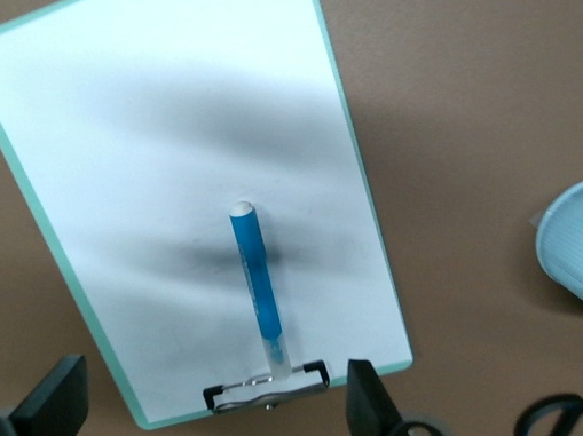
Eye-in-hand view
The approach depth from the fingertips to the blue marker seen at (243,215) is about 127 mm.
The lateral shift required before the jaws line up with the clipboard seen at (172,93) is 37 mm left.
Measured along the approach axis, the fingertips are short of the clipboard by 128 mm.
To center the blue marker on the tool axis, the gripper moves 8 mm right and 41 mm up.
